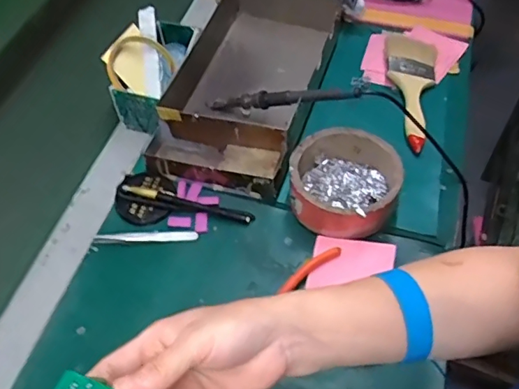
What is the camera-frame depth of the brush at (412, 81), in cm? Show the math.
Edges: (413, 38), (413, 152)
Physical span parallel to the image plane ≈ 15.5 cm
Apparent span = 152 - 38 = 114 px
Focal length ≈ 520 px
Distance = focal length × physical span / apparent span = 520 × 15.5 / 114 = 70.7 cm
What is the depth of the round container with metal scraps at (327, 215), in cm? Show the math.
Edges: (289, 181), (403, 181)
Physical span parallel to the image plane ≈ 12.9 cm
Apparent span = 403 - 289 = 114 px
Distance = focal length × physical span / apparent span = 520 × 12.9 / 114 = 58.8 cm
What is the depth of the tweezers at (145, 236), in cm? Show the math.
Edges: (93, 238), (198, 235)
Physical span parallel to the image plane ≈ 11.7 cm
Apparent span = √((198 - 93)² + (238 - 235)²) = 105 px
Distance = focal length × physical span / apparent span = 520 × 11.7 / 105 = 57.9 cm
